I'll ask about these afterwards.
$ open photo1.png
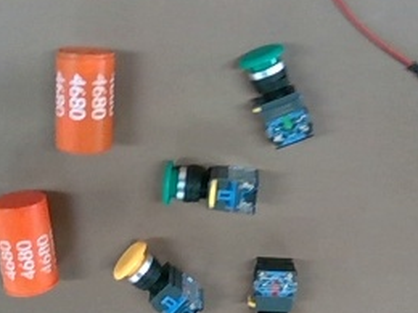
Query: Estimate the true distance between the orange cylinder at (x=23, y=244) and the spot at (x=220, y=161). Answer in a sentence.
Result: My estimate is 179 millimetres.
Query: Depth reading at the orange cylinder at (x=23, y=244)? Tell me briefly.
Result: 521 millimetres.
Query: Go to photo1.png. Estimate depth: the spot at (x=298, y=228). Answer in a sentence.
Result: The depth is 552 millimetres.
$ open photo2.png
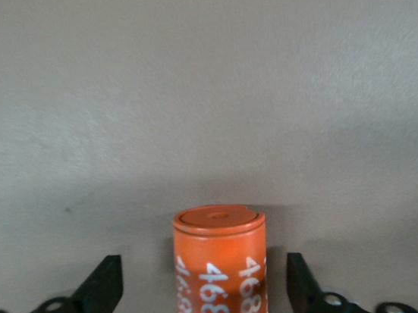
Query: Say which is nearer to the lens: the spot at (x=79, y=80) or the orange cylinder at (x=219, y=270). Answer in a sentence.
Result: The orange cylinder at (x=219, y=270) sits closer.
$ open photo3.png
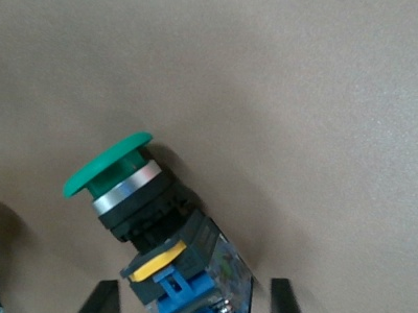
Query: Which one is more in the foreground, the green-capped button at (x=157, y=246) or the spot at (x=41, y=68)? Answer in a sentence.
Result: It looks like the green-capped button at (x=157, y=246) is nearer.
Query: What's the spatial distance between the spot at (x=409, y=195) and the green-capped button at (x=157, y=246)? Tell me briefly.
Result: approx 99 millimetres
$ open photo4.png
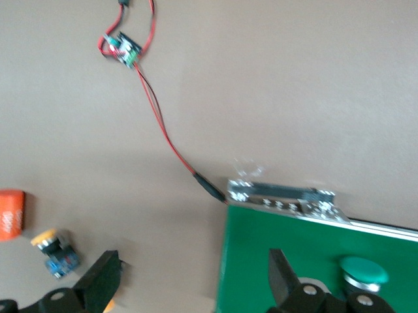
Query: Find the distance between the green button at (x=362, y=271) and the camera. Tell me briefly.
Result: Around 252 millimetres.
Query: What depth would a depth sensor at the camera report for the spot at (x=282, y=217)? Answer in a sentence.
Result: The depth is 277 millimetres.
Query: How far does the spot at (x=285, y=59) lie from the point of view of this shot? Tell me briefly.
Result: Depth: 328 millimetres.
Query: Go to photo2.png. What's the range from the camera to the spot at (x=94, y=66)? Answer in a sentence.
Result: The depth is 175 millimetres.
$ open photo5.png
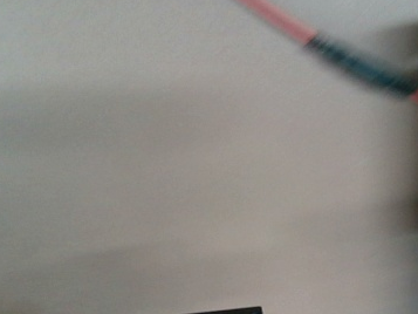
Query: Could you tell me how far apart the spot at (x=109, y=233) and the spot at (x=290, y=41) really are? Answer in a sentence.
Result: I get 143 millimetres.
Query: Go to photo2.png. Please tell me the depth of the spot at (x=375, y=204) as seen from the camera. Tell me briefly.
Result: Estimated at 153 millimetres.
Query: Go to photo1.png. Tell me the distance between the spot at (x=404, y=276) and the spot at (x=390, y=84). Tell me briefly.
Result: Best guess: 178 millimetres.
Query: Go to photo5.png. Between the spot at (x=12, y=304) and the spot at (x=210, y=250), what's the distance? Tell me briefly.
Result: Roughly 123 millimetres.
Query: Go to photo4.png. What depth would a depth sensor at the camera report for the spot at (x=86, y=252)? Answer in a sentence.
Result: I'd estimate 438 millimetres.
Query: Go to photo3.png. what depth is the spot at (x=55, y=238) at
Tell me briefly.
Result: Somewhere near 184 millimetres.
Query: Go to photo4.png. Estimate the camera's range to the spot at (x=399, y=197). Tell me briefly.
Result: Depth: 308 millimetres.
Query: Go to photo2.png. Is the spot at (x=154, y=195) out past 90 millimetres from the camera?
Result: Yes.
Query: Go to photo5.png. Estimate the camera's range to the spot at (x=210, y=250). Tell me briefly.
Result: Maybe 262 millimetres.
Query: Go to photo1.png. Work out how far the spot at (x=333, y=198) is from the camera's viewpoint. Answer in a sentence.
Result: It's 542 millimetres away.
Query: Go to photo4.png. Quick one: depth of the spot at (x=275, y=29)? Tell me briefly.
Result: About 328 millimetres.
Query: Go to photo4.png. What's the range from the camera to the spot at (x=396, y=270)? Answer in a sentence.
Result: I'd estimate 251 millimetres.
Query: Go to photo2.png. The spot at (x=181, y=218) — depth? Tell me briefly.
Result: 144 millimetres, roughly.
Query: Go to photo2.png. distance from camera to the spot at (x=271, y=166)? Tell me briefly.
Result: About 161 millimetres from the camera.
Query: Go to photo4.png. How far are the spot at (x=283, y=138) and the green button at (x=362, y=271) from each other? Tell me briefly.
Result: About 174 millimetres.
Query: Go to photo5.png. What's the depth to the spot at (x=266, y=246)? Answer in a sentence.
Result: I'd estimate 261 millimetres.
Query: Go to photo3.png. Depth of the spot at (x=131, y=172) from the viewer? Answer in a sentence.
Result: The depth is 148 millimetres.
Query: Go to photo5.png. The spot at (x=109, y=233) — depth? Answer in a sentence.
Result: It's roughly 259 millimetres from the lens.
